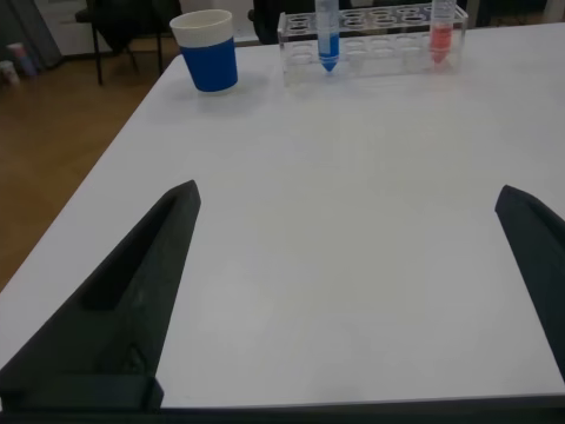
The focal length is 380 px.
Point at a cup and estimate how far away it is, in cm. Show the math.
Position in the image: (201, 28)
Edges: (182, 54), (235, 48)
Size in the image = sqrt((235 - 182)**2 + (54 - 48)**2) = 53 px
Physical size ~ 6.5 cm
Distance = focal length * physical size / size in the image = 380 * 6.5 / 53 = 46.6 cm
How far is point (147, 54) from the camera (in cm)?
276.6
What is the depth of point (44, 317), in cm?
27.2
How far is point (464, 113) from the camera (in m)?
0.43
